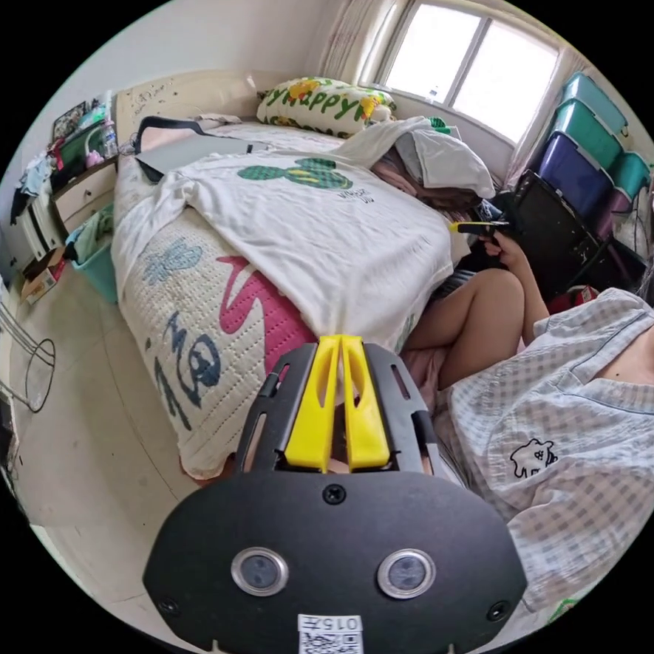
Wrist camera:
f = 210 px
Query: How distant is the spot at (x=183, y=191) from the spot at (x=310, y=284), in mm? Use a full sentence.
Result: distance from the spot at (x=310, y=284) to the spot at (x=183, y=191) is roughly 317 millimeters
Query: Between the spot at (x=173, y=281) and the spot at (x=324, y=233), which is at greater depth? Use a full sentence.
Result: Of the spot at (x=173, y=281) and the spot at (x=324, y=233), the camera is farther from the spot at (x=324, y=233).
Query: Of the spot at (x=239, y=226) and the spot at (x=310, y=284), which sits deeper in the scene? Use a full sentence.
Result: Between the spot at (x=239, y=226) and the spot at (x=310, y=284), the object deeper in the scene is the spot at (x=239, y=226).
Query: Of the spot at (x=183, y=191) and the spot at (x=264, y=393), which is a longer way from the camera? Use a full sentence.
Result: Of the spot at (x=183, y=191) and the spot at (x=264, y=393), the one with the larger depth is the spot at (x=183, y=191).
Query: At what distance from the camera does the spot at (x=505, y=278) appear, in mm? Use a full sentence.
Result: The distance from the camera to the spot at (x=505, y=278) is 346 millimeters.
